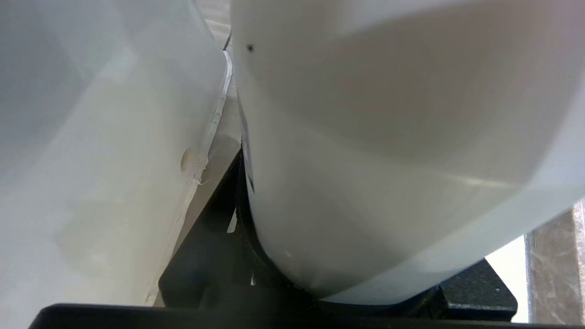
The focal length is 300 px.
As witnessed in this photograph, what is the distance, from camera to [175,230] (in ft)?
0.746

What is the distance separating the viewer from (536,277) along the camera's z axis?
0.262 m

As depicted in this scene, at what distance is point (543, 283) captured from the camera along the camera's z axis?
0.254 metres

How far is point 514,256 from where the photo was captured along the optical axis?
27.1cm

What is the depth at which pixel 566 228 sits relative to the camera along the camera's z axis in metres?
0.250
